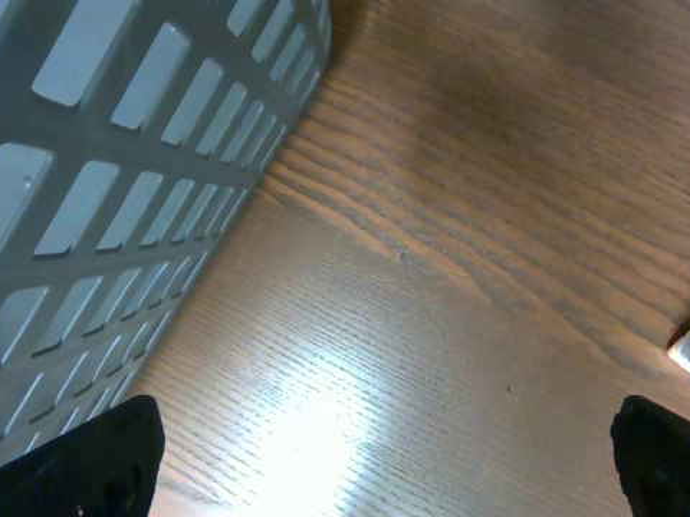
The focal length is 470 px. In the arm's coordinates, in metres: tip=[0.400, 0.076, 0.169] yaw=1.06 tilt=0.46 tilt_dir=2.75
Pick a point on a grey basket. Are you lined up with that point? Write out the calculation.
Grey basket: at (112, 106)
Spot straight below the gripper: (399, 316)
Gap right in the image: about -0.068 m
Gap up in the image: about 0.072 m
Image right, in the arm's axes = (cos(yaw), sin(yaw)) = (cos(1.06), sin(1.06)) = (0.489, 0.872)
Image up, in the arm's axes = (-sin(yaw), cos(yaw)) = (-0.872, 0.489)
Move = gap right * image right + gap up * image up = -0.068 * (0.489, 0.872) + 0.072 * (-0.872, 0.489) = (-0.096, -0.024) m
Goal = tip + move = (0.400, 0.076) + (-0.096, -0.024) = (0.304, 0.052) m
Distance to move = sqrt((-0.096)^2 + (-0.024)^2) = 0.099 m
Lined up (within 0.02 m)? 0.099 >= 0.02, so no
